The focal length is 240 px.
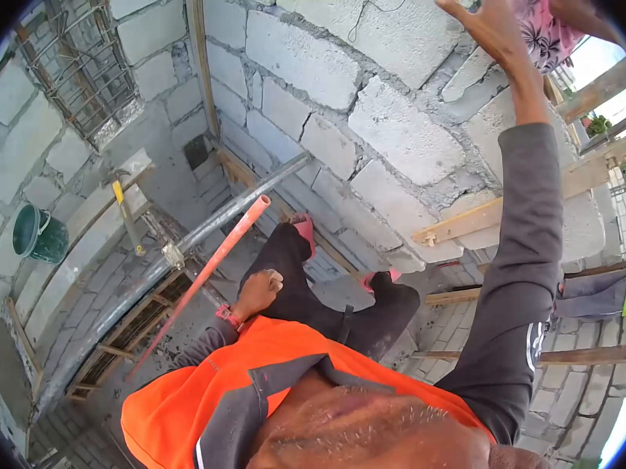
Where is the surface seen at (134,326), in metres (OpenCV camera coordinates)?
(-1.777, 0.896, 1.772)

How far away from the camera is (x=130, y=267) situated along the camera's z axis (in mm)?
1561

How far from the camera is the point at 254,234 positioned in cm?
246.8

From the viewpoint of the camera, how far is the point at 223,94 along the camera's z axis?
34.62 inches

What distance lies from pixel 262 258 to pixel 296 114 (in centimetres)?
47.2

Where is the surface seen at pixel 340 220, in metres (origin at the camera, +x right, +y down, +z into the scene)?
(0.118, -0.059, 1.026)

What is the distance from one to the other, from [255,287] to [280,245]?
27.4 centimetres

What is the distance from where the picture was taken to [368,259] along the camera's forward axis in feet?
3.83

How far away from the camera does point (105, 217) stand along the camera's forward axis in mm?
581

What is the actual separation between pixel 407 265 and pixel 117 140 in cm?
131.2

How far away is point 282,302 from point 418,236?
0.45 metres

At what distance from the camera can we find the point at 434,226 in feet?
2.04

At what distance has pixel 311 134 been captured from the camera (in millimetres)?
729

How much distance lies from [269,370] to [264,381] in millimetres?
15

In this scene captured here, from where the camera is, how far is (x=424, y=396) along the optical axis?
0.616ft

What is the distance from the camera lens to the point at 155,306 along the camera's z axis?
190.0 cm

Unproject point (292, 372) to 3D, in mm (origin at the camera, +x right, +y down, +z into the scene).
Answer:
(-20, 136, 208)
